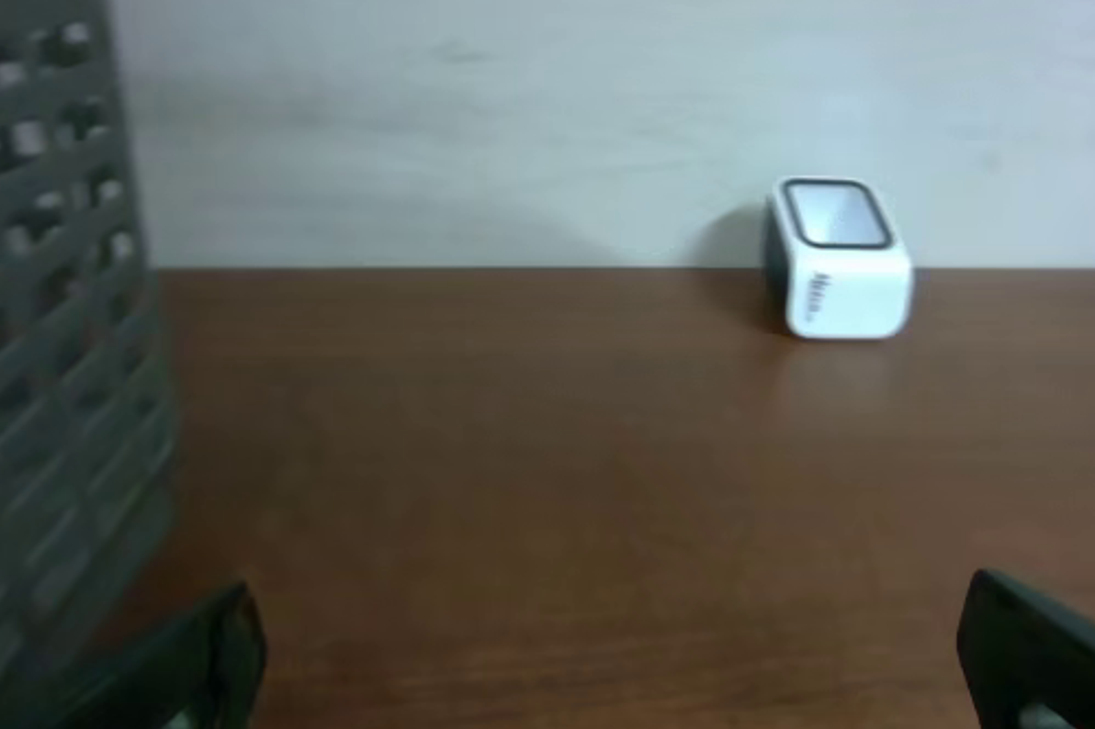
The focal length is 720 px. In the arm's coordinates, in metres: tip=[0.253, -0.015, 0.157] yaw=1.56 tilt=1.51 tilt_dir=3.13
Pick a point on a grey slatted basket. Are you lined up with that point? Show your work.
Grey slatted basket: at (40, 396)
Going straight down, the gripper lands: below the image
Gap right in the image: about -0.188 m
Gap up in the image: about 0.131 m
Image right, in the arm's axes = (cos(yaw), sin(yaw)) = (cos(1.56), sin(1.56)) = (0.011, 1.000)
Image up, in the arm's axes = (-sin(yaw), cos(yaw)) = (-1.000, 0.011)
Move = gap right * image right + gap up * image up = -0.188 * (0.011, 1.000) + 0.131 * (-1.000, 0.011) = (-0.133, -0.187) m
Target = tip + move = (0.253, -0.015) + (-0.133, -0.187) = (0.120, -0.202) m
Length of the move = sqrt((-0.133)^2 + (-0.187)^2) = 0.229 m
Lined up (within 0.02 m)? 0.229 >= 0.02, so no
